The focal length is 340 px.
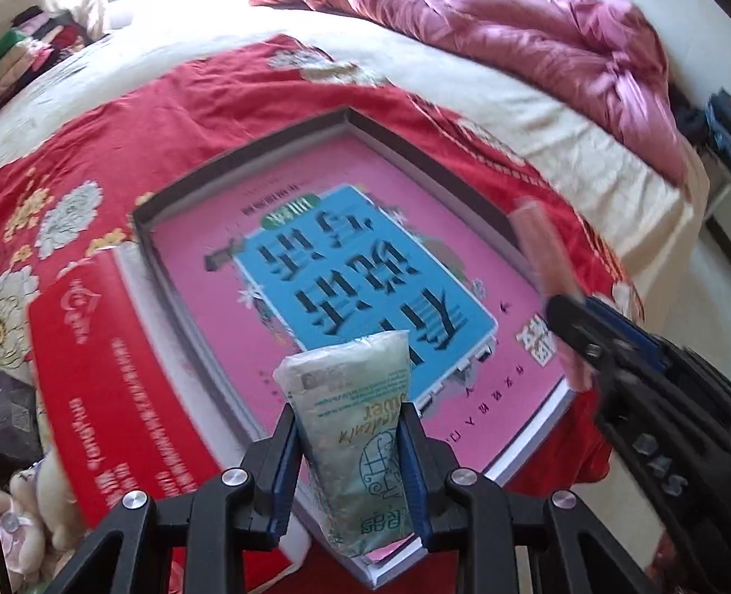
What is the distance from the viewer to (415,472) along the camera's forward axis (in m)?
0.076

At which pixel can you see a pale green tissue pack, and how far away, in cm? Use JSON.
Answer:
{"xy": [354, 436], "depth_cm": 9.4}

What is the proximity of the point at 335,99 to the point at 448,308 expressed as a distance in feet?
0.888

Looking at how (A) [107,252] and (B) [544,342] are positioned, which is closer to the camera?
(A) [107,252]

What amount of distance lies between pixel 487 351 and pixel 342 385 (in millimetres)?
141

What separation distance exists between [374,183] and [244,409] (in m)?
0.205

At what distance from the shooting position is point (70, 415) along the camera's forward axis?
9.4 centimetres

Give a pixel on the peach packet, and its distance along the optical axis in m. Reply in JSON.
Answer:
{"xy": [541, 249], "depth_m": 0.140}

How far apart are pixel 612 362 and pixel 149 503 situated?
147 millimetres

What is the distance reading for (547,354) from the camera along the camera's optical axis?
0.689 ft

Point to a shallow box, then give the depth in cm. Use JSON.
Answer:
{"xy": [354, 120], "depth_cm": 29.8}

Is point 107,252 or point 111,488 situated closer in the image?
point 111,488

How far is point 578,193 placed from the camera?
0.313 m

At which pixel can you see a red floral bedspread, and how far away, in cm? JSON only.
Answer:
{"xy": [244, 89], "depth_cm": 34.0}

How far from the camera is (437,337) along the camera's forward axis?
8.32 inches

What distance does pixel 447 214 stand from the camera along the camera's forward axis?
0.874ft

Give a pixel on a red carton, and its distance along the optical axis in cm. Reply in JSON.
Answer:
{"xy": [96, 381], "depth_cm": 10.4}

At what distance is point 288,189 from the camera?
0.879 ft

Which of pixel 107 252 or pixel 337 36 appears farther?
pixel 337 36

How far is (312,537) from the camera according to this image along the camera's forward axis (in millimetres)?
126

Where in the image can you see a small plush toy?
(18, 513)

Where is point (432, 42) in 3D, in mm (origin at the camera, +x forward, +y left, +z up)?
(518, -135, 504)

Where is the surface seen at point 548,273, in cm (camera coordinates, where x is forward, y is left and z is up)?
(13.9, -8.4, 1.2)
